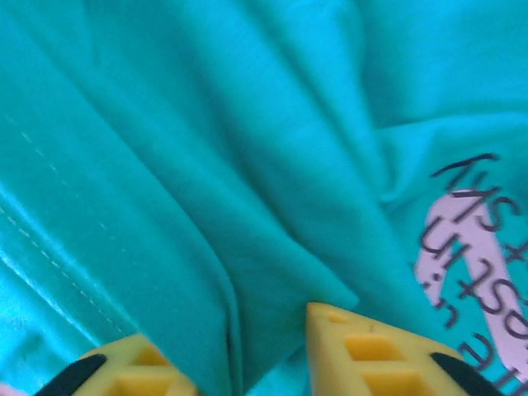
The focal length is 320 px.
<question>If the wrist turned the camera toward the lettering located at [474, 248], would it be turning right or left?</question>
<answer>right</answer>
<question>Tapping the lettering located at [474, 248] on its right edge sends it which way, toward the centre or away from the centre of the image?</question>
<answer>toward the centre</answer>
